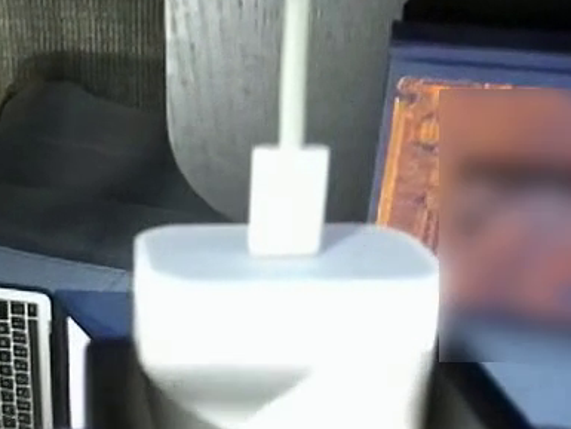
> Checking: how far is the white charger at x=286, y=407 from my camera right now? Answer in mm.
163
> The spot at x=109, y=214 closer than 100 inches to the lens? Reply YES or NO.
YES.
